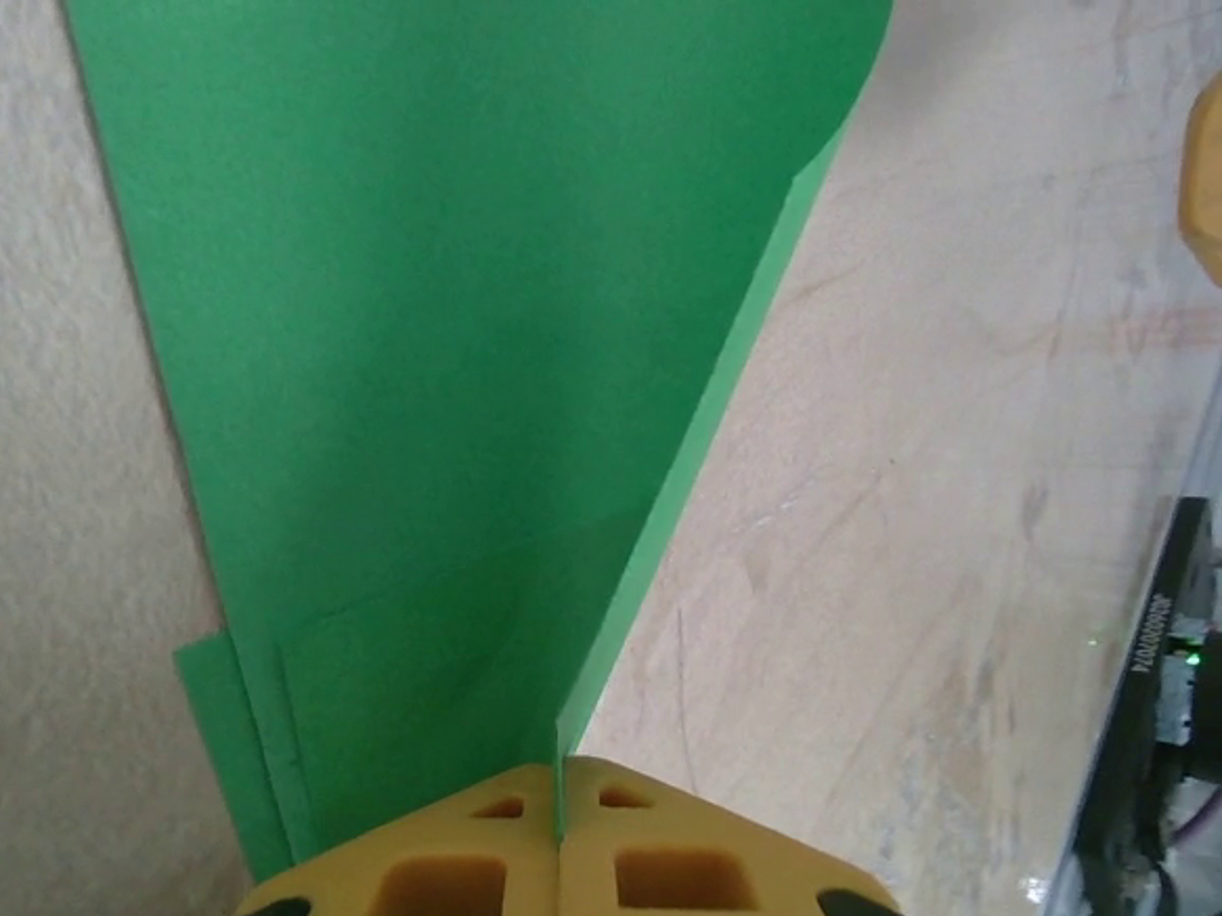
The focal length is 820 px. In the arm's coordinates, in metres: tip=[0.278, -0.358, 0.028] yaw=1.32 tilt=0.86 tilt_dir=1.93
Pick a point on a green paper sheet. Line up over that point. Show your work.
Green paper sheet: pixel (447, 240)
Where the gripper would land: (492, 770)
Offset right in the picture ~ -0.008 m
Offset up in the picture ~ 0.064 m
Picture right, in the arm's axes = (cos(yaw), sin(yaw)) = (cos(1.32), sin(1.32)) = (0.248, 0.969)
Picture up, in the arm's axes = (-sin(yaw), cos(yaw)) = (-0.969, 0.248)
Move = offset right * picture right + offset up * picture up = -0.008 * (0.248, 0.969) + 0.064 * (-0.969, 0.248) = (-0.064, 0.008) m
Goal = tip + move = (0.278, -0.358) + (-0.064, 0.008) = (0.214, -0.350) m
Length of the move = sqrt((-0.064)**2 + 0.008**2) = 0.064 m
Lined up to begin with (within 0.02 m)? 0.064 >= 0.02, so no
